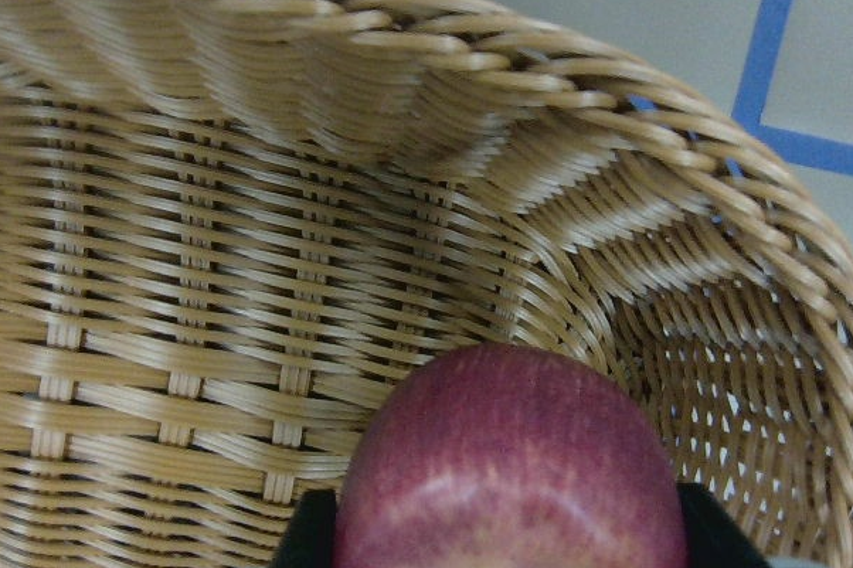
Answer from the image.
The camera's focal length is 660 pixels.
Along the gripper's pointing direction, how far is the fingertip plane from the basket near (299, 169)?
About 39 mm, forward only.
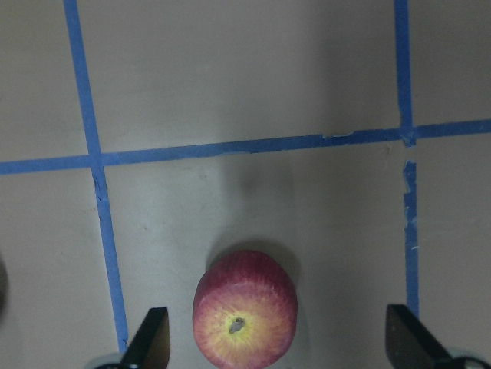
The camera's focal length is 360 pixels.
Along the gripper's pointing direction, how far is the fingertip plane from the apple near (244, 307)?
About 63 mm, forward only.
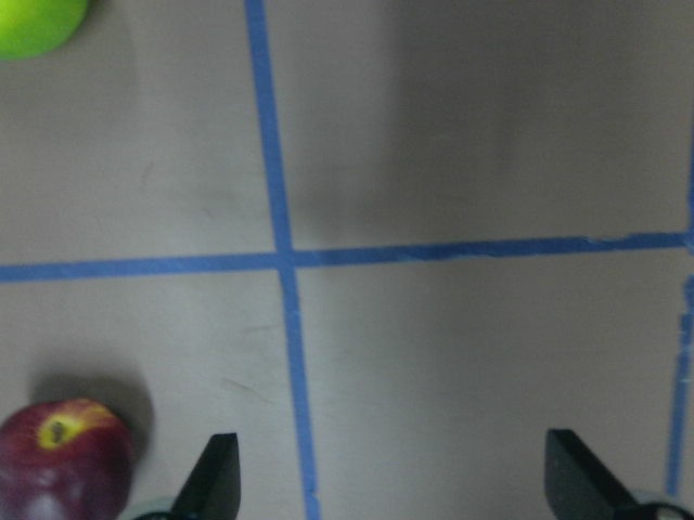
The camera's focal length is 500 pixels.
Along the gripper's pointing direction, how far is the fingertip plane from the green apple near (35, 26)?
About 64 mm, forward only.
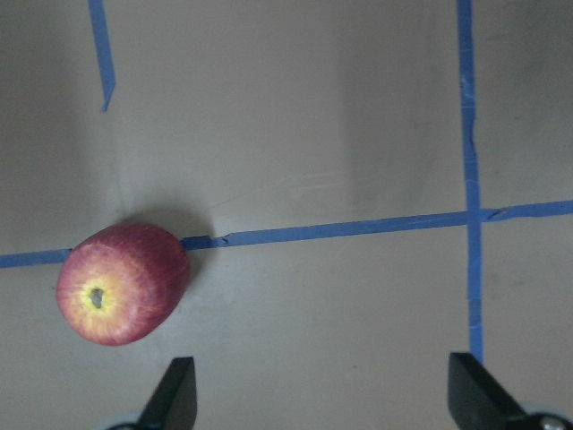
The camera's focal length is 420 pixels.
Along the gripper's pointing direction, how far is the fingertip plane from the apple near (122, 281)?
About 88 mm, forward only.
